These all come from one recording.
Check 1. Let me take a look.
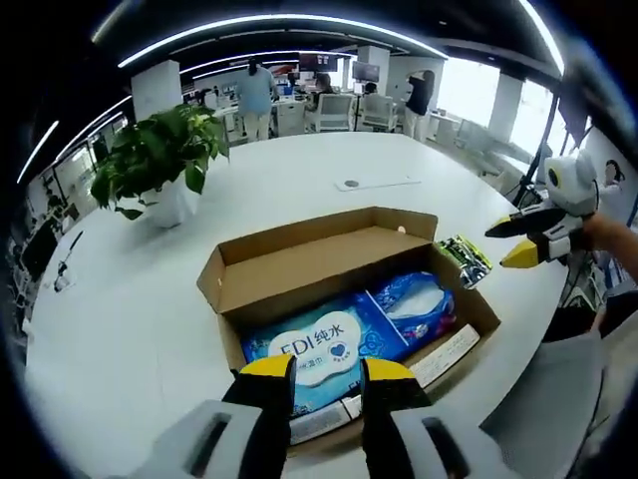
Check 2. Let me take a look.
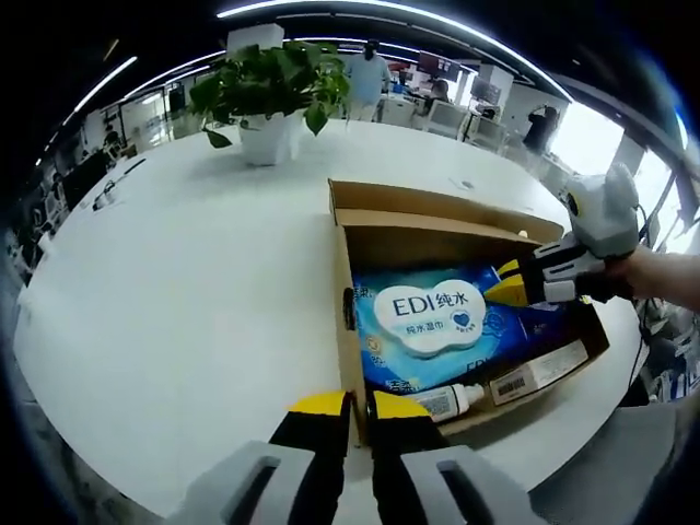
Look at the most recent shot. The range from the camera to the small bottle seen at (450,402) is 6.1 inches.
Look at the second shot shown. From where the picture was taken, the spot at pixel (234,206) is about 12.9 inches away.
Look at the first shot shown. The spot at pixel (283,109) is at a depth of 90.3 inches.
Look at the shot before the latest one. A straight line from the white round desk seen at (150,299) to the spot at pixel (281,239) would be 11.2 inches long.
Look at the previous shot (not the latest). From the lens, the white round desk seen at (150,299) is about 11.1 inches away.
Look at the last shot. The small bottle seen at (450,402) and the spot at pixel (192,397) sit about 8.9 inches from each other.
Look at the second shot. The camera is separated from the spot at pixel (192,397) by 5.9 inches.
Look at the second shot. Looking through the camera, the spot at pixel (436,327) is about 7.3 inches away.
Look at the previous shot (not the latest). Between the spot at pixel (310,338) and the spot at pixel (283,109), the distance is 120.0 inches.
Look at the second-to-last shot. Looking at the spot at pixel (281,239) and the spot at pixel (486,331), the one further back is the spot at pixel (281,239).
